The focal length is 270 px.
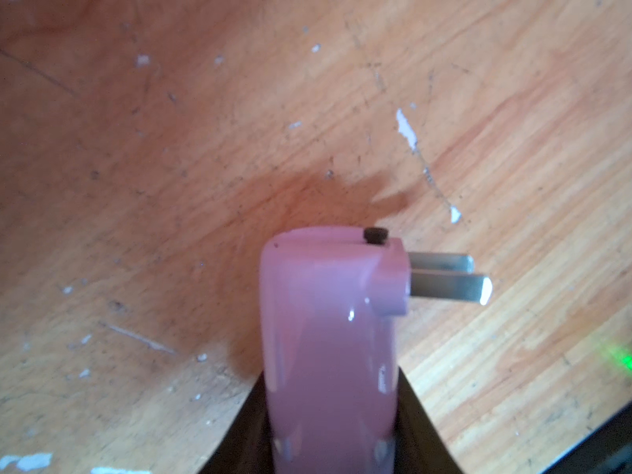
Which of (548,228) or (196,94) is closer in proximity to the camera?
(196,94)

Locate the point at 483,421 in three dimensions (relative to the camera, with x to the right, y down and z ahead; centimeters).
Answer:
(7.7, 7.9, 12.0)

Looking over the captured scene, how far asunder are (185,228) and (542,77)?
12.3cm

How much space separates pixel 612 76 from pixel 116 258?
172 mm

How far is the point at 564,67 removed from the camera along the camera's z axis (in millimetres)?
82

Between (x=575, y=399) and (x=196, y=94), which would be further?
(x=575, y=399)

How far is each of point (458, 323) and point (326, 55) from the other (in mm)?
101

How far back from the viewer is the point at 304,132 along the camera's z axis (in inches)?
3.03

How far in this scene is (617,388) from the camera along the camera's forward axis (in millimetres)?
129

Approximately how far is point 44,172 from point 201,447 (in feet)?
0.31

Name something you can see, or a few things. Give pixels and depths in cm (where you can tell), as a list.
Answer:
- worktop (112, 163): 7.3 cm
- purple flashlight (326, 328)

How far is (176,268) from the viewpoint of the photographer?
0.270 feet

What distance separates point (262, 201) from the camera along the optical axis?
0.08 m

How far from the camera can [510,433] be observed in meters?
0.12

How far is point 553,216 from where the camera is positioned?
9.7 cm

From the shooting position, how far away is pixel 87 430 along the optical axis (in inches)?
3.63

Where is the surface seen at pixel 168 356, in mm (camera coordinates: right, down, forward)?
(-47, 36, 89)

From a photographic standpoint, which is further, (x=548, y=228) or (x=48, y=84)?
(x=548, y=228)
